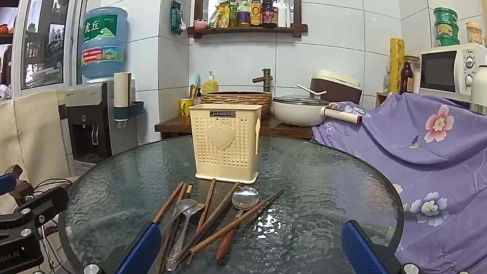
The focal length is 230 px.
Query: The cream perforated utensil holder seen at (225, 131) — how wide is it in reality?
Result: 13.5 cm.
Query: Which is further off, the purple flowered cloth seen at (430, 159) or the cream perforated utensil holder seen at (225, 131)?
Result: The purple flowered cloth.
